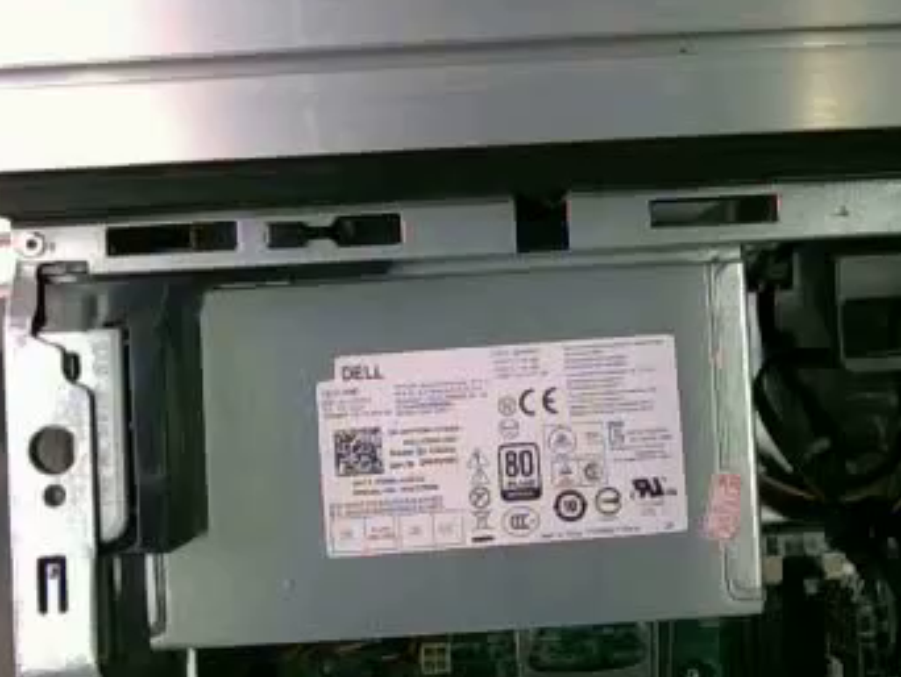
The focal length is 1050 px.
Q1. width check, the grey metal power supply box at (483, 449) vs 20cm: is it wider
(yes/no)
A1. No.

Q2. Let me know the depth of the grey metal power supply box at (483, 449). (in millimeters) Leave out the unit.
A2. 223

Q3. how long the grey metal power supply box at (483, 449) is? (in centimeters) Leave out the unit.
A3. 11.8

